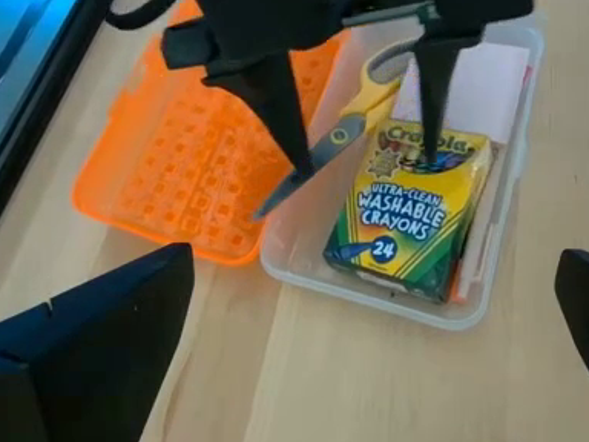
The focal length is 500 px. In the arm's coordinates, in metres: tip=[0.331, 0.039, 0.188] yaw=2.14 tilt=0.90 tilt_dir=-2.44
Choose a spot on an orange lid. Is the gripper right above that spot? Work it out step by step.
Orange lid: at (181, 158)
Going straight down, the gripper lands at: (409, 399)
Error right in the picture ≈ -0.153 m
Error up in the picture ≈ 0.167 m
Picture right, in the arm's axes = (cos(yaw), sin(yaw)) = (cos(2.14), sin(2.14)) = (-0.539, 0.842)
Picture up, in the arm's axes = (-sin(yaw), cos(yaw)) = (-0.842, -0.539)
Move = error right × picture right + error up × picture up = -0.153 × (-0.539, 0.842) + 0.167 × (-0.842, -0.539) = (-0.058, -0.219) m
Goal = tip + move = (0.331, 0.039) + (-0.058, -0.219) = (0.273, -0.180) m
Length of the move = √((-0.058)² + (-0.219)²) = 0.227 m
Lined up (within 0.02 m)? 0.227 ≥ 0.02, so no
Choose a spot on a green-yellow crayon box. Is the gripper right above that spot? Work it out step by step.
Green-yellow crayon box: at (407, 211)
Going straight down, the gripper lands at: (409, 399)
Error right in the picture ≈ 0.008 m
Error up in the picture ≈ 0.094 m
Picture right, in the arm's axes = (cos(yaw), sin(yaw)) = (cos(2.14), sin(2.14)) = (-0.539, 0.842)
Picture up, in the arm's axes = (-sin(yaw), cos(yaw)) = (-0.842, -0.539)
Move = error right × picture right + error up × picture up = 0.008 × (-0.539, 0.842) + 0.094 × (-0.842, -0.539) = (-0.083, -0.044) m
Goal = tip + move = (0.331, 0.039) + (-0.083, -0.044) = (0.248, -0.005) m
Length of the move = √((-0.083)² + (-0.044)²) = 0.094 m
Lined up (within 0.02 m)? 0.094 ≥ 0.02, so no
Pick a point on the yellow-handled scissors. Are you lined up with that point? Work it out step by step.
Yellow-handled scissors: at (350, 112)
Going straight down, the gripper lands at: (409, 399)
Error right in the picture ≈ -0.024 m
Error up in the picture ≈ 0.173 m
Picture right, in the arm's axes = (cos(yaw), sin(yaw)) = (cos(2.14), sin(2.14)) = (-0.539, 0.842)
Picture up, in the arm's axes = (-sin(yaw), cos(yaw)) = (-0.842, -0.539)
Move = error right × picture right + error up × picture up = -0.024 × (-0.539, 0.842) + 0.173 × (-0.842, -0.539) = (-0.133, -0.113) m
Goal = tip + move = (0.331, 0.039) + (-0.133, -0.113) = (0.198, -0.074) m
Length of the move = √((-0.133)² + (-0.113)²) = 0.175 m
Lined up (within 0.02 m)? 0.175 ≥ 0.02, so no
